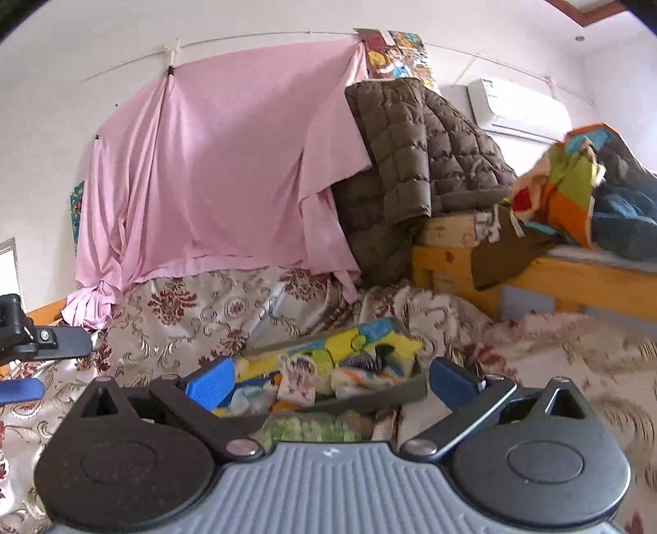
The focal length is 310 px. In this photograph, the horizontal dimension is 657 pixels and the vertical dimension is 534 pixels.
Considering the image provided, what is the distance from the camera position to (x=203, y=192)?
1.04 meters

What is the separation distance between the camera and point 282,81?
3.570 ft

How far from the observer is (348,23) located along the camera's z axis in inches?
44.82

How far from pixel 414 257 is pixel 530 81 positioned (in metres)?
1.84

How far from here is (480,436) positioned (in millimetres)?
56

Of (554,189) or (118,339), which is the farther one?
(118,339)

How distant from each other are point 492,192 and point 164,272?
96.7 cm

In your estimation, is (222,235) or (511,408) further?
(222,235)

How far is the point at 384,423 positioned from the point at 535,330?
0.24 m

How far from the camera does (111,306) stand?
0.81m

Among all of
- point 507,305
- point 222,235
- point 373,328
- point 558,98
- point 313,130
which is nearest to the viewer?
point 507,305

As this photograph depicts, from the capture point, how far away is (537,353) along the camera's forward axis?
0.28 meters

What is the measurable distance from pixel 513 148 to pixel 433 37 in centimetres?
79.9

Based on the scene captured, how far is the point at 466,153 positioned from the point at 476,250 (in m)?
0.44

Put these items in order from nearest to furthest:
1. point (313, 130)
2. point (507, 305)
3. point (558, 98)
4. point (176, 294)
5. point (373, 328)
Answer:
point (507, 305), point (373, 328), point (176, 294), point (313, 130), point (558, 98)

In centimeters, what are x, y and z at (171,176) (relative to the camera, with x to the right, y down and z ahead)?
(-62.4, -42.5, 100.8)

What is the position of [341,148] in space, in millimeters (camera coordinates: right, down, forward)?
(27, -404, 836)

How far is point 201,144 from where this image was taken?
1038mm

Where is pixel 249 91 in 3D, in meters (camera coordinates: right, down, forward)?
(-0.353, -0.823, 1.070)

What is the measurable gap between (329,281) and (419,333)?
37.9 centimetres

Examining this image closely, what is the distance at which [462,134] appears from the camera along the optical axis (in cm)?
79.3

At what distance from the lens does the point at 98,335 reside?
662 millimetres
